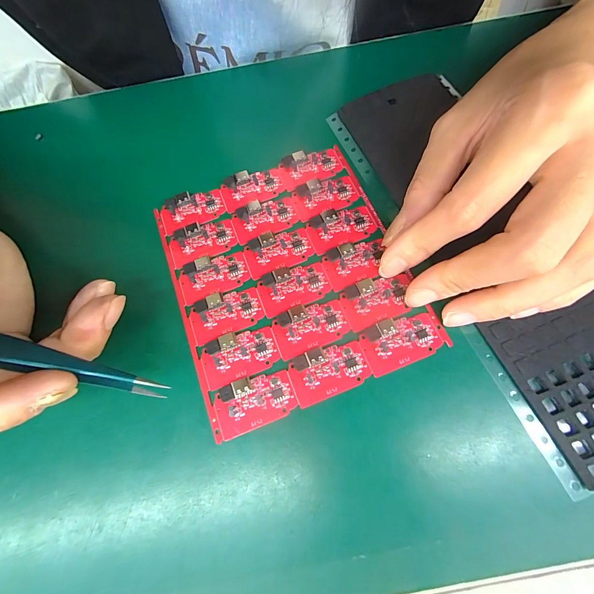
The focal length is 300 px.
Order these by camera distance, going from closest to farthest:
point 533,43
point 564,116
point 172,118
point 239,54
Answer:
1. point 564,116
2. point 533,43
3. point 239,54
4. point 172,118

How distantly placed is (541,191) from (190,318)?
15.4 cm

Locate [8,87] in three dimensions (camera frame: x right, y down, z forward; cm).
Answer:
(-59.9, -43.5, 61.5)

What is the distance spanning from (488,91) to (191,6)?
0.174m

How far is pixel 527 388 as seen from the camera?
126mm

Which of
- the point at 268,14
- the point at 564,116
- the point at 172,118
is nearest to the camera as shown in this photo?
the point at 564,116

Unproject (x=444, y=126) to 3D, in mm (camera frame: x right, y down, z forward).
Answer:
(69, -79, 138)

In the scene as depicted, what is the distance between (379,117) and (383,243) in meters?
0.088

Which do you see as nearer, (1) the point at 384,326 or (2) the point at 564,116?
(2) the point at 564,116

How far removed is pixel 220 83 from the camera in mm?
218

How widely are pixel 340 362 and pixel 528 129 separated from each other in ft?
0.360

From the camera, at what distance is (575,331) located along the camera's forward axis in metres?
0.129

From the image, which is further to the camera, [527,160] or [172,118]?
[172,118]

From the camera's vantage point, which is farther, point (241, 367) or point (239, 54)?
point (239, 54)

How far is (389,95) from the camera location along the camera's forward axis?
18.0 cm

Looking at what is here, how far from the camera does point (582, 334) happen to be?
129mm

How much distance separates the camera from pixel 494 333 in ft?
0.438

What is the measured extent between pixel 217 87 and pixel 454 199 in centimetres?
20.1

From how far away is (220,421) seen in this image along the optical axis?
0.431 feet

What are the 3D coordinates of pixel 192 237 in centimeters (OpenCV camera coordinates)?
(-5.8, -3.3, 16.3)

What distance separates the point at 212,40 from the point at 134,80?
0.059 metres

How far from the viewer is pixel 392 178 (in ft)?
0.548

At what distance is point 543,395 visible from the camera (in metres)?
0.123
